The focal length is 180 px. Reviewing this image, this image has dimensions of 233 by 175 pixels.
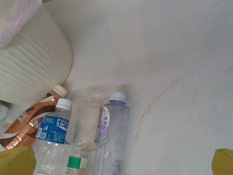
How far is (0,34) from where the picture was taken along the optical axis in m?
0.240

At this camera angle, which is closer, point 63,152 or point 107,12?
point 63,152

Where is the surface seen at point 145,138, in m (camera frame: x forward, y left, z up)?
(0.351, -0.058, -0.100)

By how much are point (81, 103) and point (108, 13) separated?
262 mm

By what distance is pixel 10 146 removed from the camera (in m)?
0.349

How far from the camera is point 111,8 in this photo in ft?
1.645

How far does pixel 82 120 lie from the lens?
1.290 ft

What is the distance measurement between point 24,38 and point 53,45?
0.281 ft

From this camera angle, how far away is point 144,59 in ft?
1.369

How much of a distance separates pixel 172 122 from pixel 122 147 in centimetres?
11.0

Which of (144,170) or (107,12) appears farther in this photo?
(107,12)

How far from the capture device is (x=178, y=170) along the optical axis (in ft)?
1.035

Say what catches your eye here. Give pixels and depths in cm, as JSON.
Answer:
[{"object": "blue-labelled bottle", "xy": [53, 140], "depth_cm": 33.3}, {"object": "bluish bottle", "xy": [110, 143], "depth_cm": 32.0}, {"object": "brown-labelled bottle", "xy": [25, 122], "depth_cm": 36.3}, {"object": "green-labelled bottle", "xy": [77, 162], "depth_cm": 31.9}]

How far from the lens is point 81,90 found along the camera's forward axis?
0.426 metres

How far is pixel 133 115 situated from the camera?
377 mm

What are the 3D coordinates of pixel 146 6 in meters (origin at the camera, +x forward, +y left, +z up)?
(0.476, -0.079, 0.214)

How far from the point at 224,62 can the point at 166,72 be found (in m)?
0.120

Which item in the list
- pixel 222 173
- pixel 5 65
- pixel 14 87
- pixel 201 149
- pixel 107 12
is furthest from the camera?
pixel 107 12
